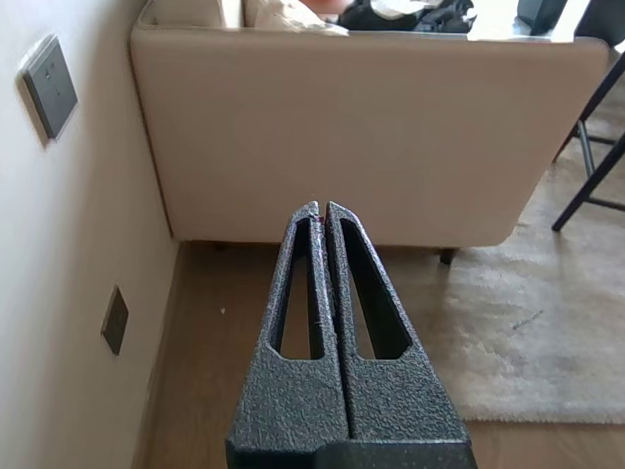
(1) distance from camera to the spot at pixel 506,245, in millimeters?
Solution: Approximately 1391 mm.
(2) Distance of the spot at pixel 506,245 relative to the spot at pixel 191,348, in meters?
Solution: Roughly 0.944 m.
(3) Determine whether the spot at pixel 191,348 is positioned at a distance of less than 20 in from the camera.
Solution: no
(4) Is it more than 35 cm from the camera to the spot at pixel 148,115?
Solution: yes
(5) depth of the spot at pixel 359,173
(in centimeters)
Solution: 98.3 cm or so.
